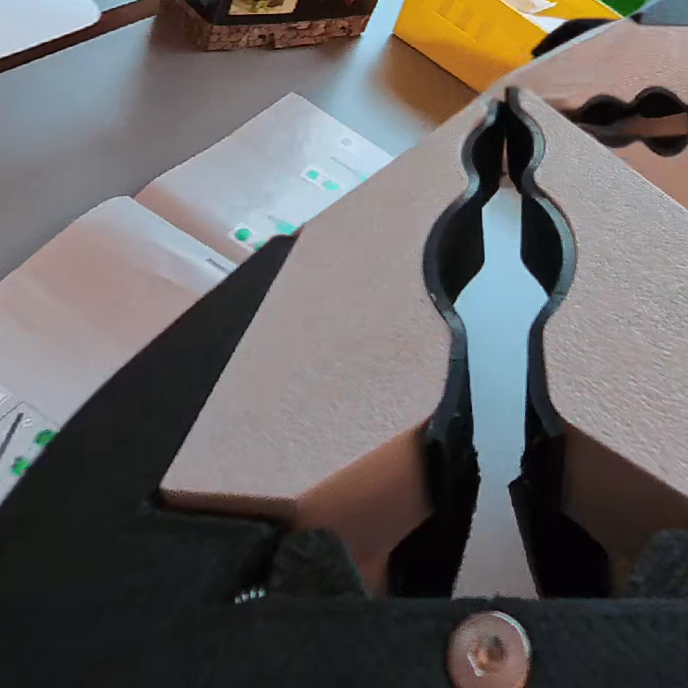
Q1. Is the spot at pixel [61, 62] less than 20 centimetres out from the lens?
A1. No.

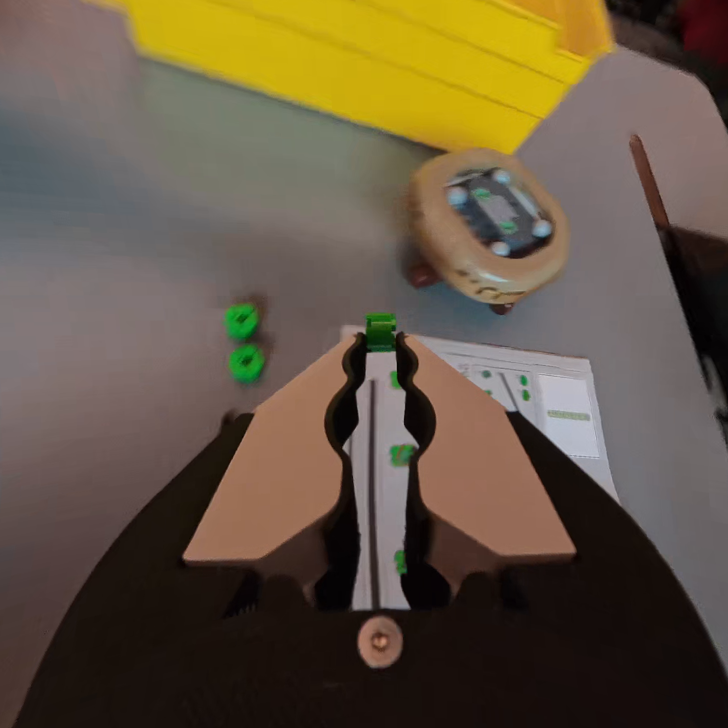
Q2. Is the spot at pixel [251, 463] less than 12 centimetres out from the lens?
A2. Yes.

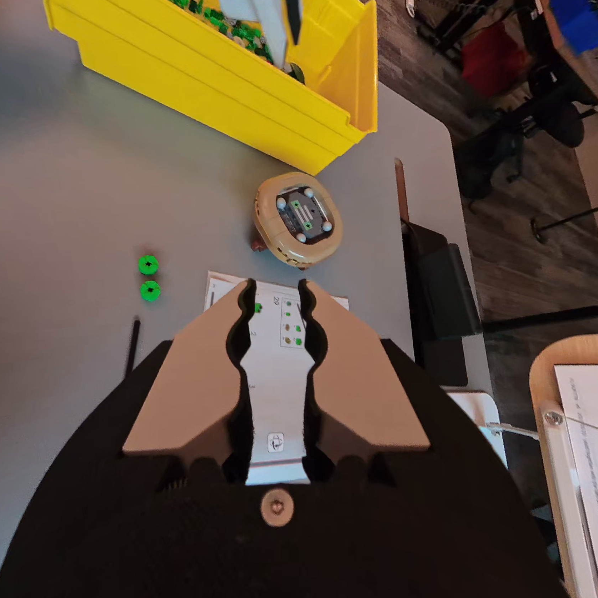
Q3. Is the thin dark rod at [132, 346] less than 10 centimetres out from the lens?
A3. No.

